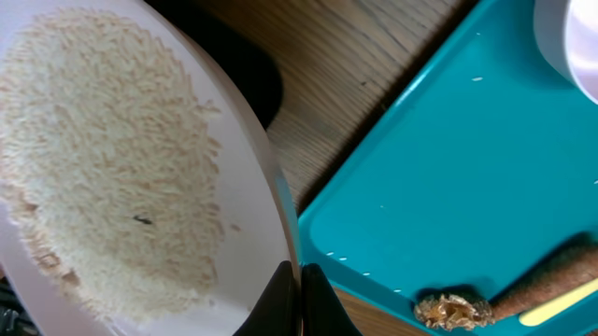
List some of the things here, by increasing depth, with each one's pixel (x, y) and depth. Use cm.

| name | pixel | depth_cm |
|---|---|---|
| black plastic object | [253, 72] | 19.8 |
| teal tray | [485, 164] | 22.0 |
| crumpled gold foil | [448, 312] | 27.6 |
| yellow plastic handle | [533, 317] | 29.0 |

